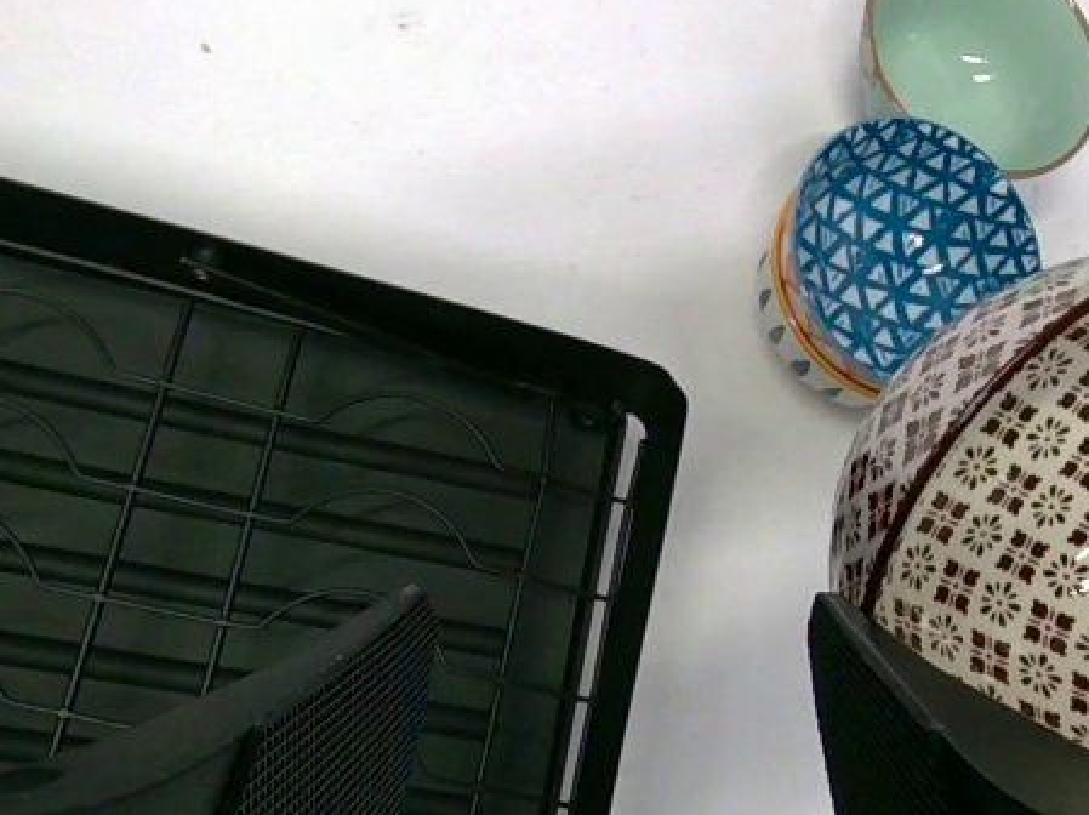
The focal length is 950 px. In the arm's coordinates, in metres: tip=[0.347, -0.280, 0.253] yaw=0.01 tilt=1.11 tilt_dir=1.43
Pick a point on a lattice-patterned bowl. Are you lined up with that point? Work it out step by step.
Lattice-patterned bowl: at (1078, 520)
Going straight down, the gripper lands at: (474, 658)
Gap right in the picture ≈ 0.106 m
Gap up in the picture ≈ 0.025 m
Picture right, in the arm's axes = (cos(yaw), sin(yaw)) = (cos(0.01), sin(0.01)) = (1.000, 0.010)
Picture up, in the arm's axes = (-sin(yaw), cos(yaw)) = (-0.010, 1.000)
Move = gap right · picture right + gap up · picture up = 0.106 · (1.000, 0.010) + 0.025 · (-0.010, 1.000) = (0.106, 0.026) m
Target = tip + move = (0.347, -0.280) + (0.106, 0.026) = (0.453, -0.254) m
Distance to move = √(0.106² + 0.026²) = 0.109 m
Lined up (within 0.02 m)? 0.109 ≥ 0.02, so no
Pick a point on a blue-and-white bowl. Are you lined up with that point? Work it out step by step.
Blue-and-white bowl: at (910, 221)
Going straight down, the gripper lands at: (474, 658)
Gap right in the picture ≈ 0.181 m
Gap up in the picture ≈ 0.197 m
Picture right, in the arm's axes = (cos(yaw), sin(yaw)) = (cos(0.01), sin(0.01)) = (1.000, 0.010)
Picture up, in the arm's axes = (-sin(yaw), cos(yaw)) = (-0.010, 1.000)
Move = gap right · picture right + gap up · picture up = 0.181 · (1.000, 0.010) + 0.197 · (-0.010, 1.000) = (0.179, 0.199) m
Target = tip + move = (0.347, -0.280) + (0.179, 0.199) = (0.526, -0.081) m
Distance to move = √(0.179² + 0.199²) = 0.268 m
Lined up (within 0.02 m)? 0.268 ≥ 0.02, so no
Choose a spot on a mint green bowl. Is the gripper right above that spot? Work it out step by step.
Mint green bowl: at (981, 47)
Going straight down, the gripper lands at: (474, 658)
Gap right in the picture ≈ 0.223 m
Gap up in the picture ≈ 0.295 m
Picture right, in the arm's axes = (cos(yaw), sin(yaw)) = (cos(0.01), sin(0.01)) = (1.000, 0.010)
Picture up, in the arm's axes = (-sin(yaw), cos(yaw)) = (-0.010, 1.000)
Move = gap right · picture right + gap up · picture up = 0.223 · (1.000, 0.010) + 0.295 · (-0.010, 1.000) = (0.220, 0.297) m
Target = tip + move = (0.347, -0.280) + (0.220, 0.297) = (0.567, 0.017) m
Distance to move = √(0.220² + 0.297²) = 0.370 m
Lined up (within 0.02 m)? 0.370 ≥ 0.02, so no
